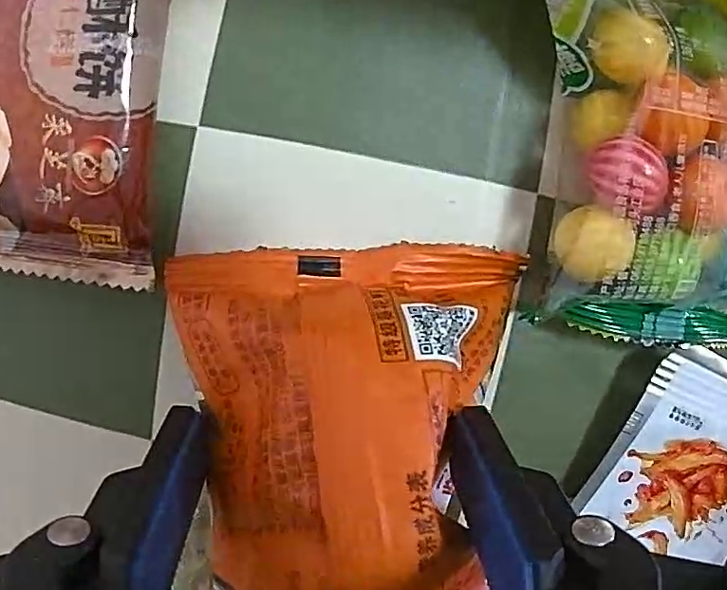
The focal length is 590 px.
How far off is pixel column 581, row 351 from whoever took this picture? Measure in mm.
167 millimetres
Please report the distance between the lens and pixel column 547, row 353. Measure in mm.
166 millimetres
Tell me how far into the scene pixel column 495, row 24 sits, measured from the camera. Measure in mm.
150 millimetres
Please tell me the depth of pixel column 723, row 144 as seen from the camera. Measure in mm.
141 millimetres
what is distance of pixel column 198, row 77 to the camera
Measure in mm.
143 millimetres
